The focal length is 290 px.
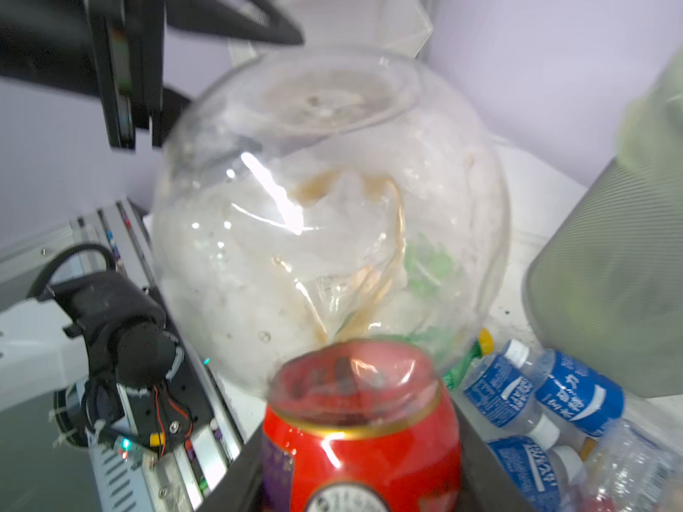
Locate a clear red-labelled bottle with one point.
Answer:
(328, 212)

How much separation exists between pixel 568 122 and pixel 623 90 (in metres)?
0.090

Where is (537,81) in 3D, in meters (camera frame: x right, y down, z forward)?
(0.392, -0.326, 0.538)

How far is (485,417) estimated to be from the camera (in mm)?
314

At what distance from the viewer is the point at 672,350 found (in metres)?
0.245

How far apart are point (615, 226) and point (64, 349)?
1.605 feet

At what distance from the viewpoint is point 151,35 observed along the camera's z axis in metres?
0.138

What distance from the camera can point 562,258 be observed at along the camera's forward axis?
0.331 meters

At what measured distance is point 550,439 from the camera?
0.287 meters

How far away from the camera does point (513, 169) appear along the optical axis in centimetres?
56.4

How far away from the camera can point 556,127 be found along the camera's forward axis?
55.0cm

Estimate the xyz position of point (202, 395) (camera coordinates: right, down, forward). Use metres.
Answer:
(-0.167, 0.157, 0.366)

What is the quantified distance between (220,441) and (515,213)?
1.823 feet

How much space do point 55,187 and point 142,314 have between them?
347 millimetres

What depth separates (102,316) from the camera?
270mm

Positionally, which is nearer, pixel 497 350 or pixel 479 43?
pixel 497 350

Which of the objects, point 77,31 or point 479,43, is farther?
point 479,43
